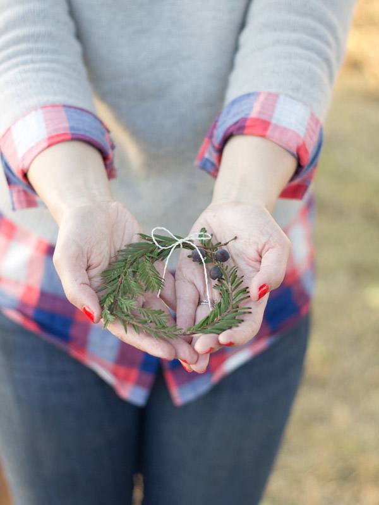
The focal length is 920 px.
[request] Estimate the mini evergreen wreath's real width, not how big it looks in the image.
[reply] 126 mm
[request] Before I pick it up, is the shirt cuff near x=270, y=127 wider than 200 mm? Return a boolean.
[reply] False
